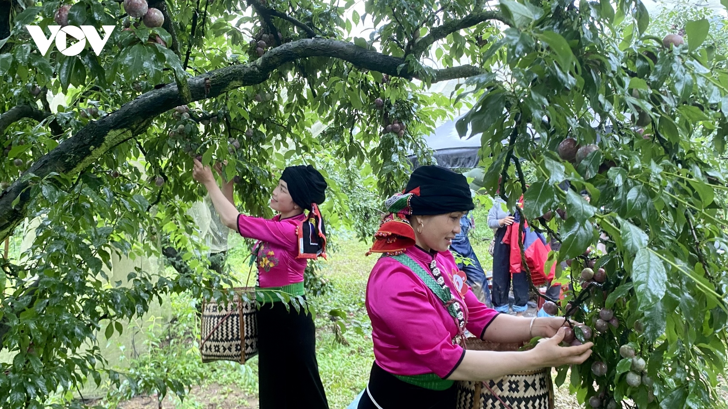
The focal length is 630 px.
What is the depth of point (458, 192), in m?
2.077
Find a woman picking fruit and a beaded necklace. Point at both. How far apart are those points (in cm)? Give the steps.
Woman picking fruit: at (439, 306), depth ≈ 207.2 cm
Beaded necklace: at (451, 303), depth ≈ 208.9 cm
Difference across the image ≈ 4.1 cm
Depth difference = 208.9 - 207.2 = 1.7 cm
Distance = sqrt(difference across the image^2 + depth difference^2) = sqrt(4.1^2 + 1.7^2) = 4.4 cm
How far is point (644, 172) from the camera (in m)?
1.592
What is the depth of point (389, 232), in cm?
210.7
